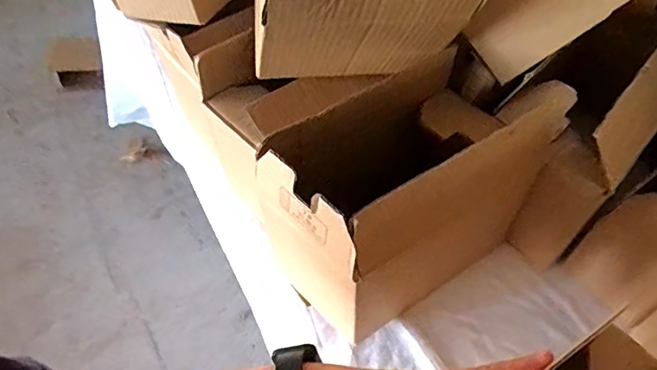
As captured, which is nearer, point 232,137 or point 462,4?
point 462,4

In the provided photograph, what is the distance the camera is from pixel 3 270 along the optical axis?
49.24 inches

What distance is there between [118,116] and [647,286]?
129.9 cm

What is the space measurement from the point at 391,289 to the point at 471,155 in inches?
5.82

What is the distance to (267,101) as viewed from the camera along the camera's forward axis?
49.3 cm

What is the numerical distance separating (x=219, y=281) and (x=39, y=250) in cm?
46.4

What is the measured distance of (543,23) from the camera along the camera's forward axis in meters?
0.456

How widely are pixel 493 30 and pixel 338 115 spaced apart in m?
0.182

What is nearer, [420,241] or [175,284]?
[420,241]

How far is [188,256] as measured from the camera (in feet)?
4.259

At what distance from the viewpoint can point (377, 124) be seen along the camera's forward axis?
1.614 ft

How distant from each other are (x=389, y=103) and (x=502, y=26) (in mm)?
134

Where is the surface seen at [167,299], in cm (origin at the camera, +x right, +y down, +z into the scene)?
(-40.2, 28.6, 122.2)

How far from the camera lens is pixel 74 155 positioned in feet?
4.920

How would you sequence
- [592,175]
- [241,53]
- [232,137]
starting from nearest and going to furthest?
[592,175]
[241,53]
[232,137]

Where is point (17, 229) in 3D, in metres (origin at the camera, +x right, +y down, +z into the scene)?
(-0.830, 0.119, 1.308)

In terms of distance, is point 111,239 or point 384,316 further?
point 111,239

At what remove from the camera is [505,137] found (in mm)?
415

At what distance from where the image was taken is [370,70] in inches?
19.45

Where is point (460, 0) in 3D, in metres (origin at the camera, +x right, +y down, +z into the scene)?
(0.103, -0.144, 0.382)

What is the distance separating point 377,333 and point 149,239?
955 millimetres

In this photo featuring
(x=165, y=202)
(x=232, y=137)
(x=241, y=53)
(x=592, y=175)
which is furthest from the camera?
(x=165, y=202)

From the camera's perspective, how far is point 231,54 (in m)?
0.494
